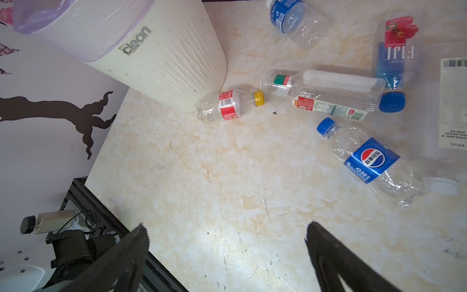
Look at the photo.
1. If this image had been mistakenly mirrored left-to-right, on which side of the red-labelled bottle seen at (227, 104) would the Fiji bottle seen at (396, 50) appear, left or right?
Left
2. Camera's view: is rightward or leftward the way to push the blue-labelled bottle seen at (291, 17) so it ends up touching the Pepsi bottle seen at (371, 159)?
Rightward
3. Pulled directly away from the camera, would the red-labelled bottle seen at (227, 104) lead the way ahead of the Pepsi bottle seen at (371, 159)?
Yes
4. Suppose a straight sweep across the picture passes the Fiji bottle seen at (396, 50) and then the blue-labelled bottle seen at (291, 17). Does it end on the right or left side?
Left
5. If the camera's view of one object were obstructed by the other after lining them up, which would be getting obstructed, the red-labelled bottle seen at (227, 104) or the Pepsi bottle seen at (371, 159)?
The red-labelled bottle
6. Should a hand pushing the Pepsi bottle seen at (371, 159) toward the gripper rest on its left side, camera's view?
No
